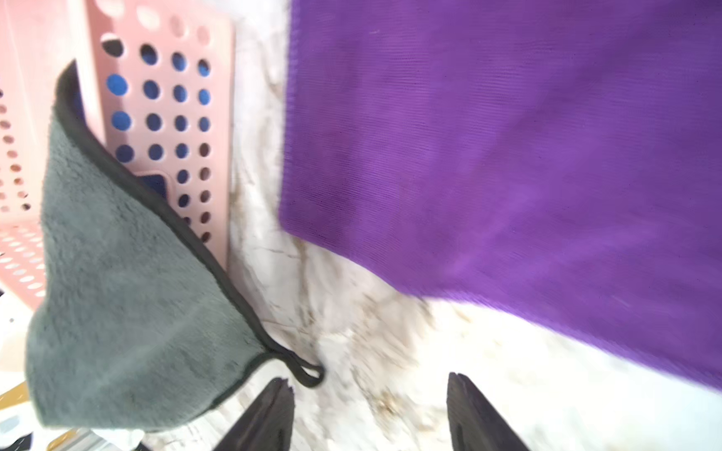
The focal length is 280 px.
Q1. Tell me if the grey cloth seen at x=128, y=296 is nearer to the camera than 7cm.
A1. nope

Q2. Tell me if the surface at x=412, y=122 is nearer to the camera than 20cm.
A2. yep

Q3. Tell me if the surface at x=363, y=262 is nearer to the camera than 20cm.
A3. yep

Q4. Tell me if the surface at x=598, y=58 is nearer to the camera than 20cm.
A4. yep

Q5. Tell me if the surface at x=421, y=408 is nearer to the camera than 30cm.
A5. yep

Q6. Tell me if the surface at x=394, y=413 is nearer to the camera than 45cm.
A6. yep

Q7. Compute the depth of the surface at x=444, y=259 in camera coordinates. Reply in plain English.
A7. Roughly 14.8cm from the viewpoint.

Q8. I'd like the distance from the camera to the surface at x=150, y=105. Reply in plain English.
A8. The surface at x=150, y=105 sits about 14.2cm away.

